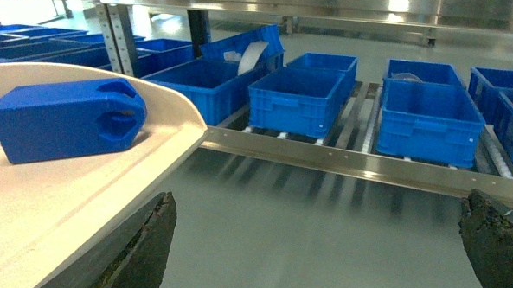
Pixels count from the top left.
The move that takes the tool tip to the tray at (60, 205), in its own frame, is 15.3 centimeters to the left, 8.5 centimeters down and 8.6 centimeters forward.
